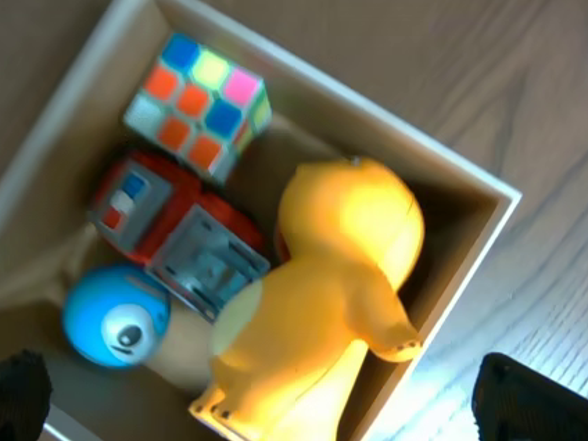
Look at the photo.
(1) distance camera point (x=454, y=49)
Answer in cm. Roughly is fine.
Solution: 29
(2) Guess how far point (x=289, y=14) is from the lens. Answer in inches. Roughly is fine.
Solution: 11
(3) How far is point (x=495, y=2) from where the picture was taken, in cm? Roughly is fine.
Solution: 29
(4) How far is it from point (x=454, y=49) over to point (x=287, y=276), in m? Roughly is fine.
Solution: 0.20
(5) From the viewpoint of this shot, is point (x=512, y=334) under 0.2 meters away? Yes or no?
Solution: No
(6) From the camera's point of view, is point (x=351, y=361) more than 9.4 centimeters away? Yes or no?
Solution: Yes
